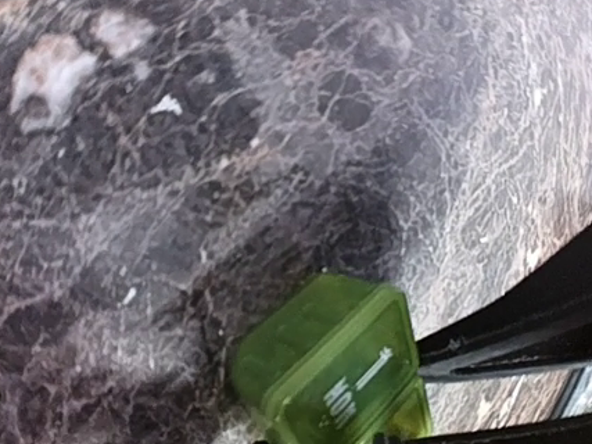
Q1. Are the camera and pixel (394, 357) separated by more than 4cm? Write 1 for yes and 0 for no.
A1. 1

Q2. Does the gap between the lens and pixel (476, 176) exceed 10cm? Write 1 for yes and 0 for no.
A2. 1

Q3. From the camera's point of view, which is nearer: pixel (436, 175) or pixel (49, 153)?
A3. pixel (49, 153)

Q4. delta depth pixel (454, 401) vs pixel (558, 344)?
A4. approximately 7.2cm

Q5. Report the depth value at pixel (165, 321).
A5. approximately 9.0cm

